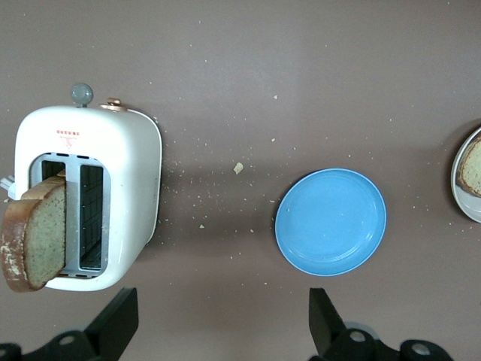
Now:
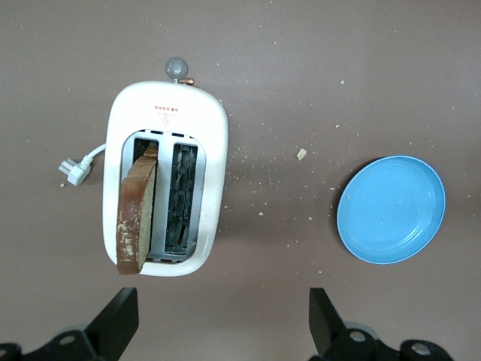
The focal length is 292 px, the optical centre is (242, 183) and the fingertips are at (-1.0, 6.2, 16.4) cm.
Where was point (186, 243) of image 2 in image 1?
[101, 258]
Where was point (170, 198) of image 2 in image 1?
[82, 216]
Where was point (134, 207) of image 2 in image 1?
[17, 229]
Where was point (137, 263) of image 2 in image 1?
[28, 282]
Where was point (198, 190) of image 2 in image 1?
[106, 209]
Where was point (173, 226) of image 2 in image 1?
[89, 242]
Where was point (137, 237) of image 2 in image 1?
[22, 257]
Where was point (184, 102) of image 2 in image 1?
[85, 126]
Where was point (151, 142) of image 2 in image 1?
[60, 163]
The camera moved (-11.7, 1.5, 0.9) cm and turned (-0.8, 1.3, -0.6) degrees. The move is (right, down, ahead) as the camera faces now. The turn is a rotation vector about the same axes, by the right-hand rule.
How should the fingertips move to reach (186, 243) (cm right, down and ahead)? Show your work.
Match in image 1: (101, 258)
Lens distortion: small
Corrected for the turn = (101, 258) rotated by (0.8, -1.3, 0.6) degrees = (92, 253)
Shift in x = 92 − 186 = -94 px
Pixels from centre = 92 − 242 = -150 px
Depth = (focal length × move right − pixels from centre × move ahead) ÷ shift = (292 × (-11.7) − (-150) × 0.9) ÷ (-94) = (-3416.4 − (-135)) ÷ (-94) = -3281.4 ÷ (-94) = 34.9 cm
Right of the camera = (x − centre x) × depth ÷ focal length = (186 − 242) × 34.9 ÷ 292 = -6.7 cm
Down from the camera = (y − centre y) × depth ÷ focal length = (243 − 183) × 34.9 ÷ 292 = 7.2 cm
From the fingertips = (right, down, depth) − fingertips = (-6.7, 7.2, 34.9) − (-1.0, 6.2, 16.4) = (-5.7, 1.0, 18.5) cm
Between the fingers? no
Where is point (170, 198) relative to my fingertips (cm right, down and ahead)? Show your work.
Match in image 1: (82, 216)
Lens distortion: small
Corrected for the turn = (82, 216) rotated by (0.8, -1.3, 0.6) degrees = (73, 211)
Shift in x = 73 − 170 = -97 px
Pixels from centre = 73 − 242 = -169 px
Depth = (focal length × move right − pixels from centre × move ahead) ÷ shift = (292 × (-11.7) − (-169) × 0.9) ÷ (-97) = (-3416.4 − (-152.1)) ÷ (-97) = -3264.3 ÷ (-97) = 33.7 cm
Right of the camera = (x − centre x) × depth ÷ focal length = (170 − 242) × 33.7 ÷ 292 = -8.3 cm
Down from the camera = (y − centre y) × depth ÷ focal length = (198 − 183) × 33.7 ÷ 292 = 1.7 cm
From the fingertips = (right, down, depth) − fingertips = (-8.3, 1.7, 33.7) − (-1.0, 6.2, 16.4) = (-7.3, -4.5, 17.3) cm
Between the fingers? no
